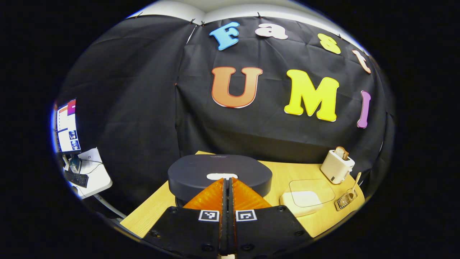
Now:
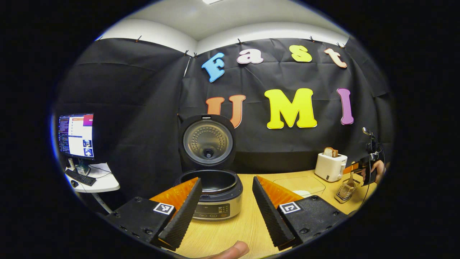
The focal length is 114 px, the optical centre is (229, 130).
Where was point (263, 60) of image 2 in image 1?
[288, 37]
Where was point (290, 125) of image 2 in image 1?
[309, 114]
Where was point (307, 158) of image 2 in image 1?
[318, 152]
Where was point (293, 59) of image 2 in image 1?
[321, 45]
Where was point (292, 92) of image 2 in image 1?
[318, 78]
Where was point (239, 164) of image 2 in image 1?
[247, 147]
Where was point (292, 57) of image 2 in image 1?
[321, 44]
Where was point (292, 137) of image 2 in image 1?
[308, 127]
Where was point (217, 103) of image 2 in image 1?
[226, 74]
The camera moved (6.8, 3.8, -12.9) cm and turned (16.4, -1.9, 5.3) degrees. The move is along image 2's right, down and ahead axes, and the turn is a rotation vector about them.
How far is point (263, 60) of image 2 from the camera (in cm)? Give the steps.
In image 1: (288, 37)
Lens distortion: too large to triangulate
Estimated depth ≈ 69.3 cm
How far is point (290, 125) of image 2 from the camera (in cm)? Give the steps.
In image 1: (309, 114)
Lens distortion: too large to triangulate
Estimated depth ≈ 61.9 cm
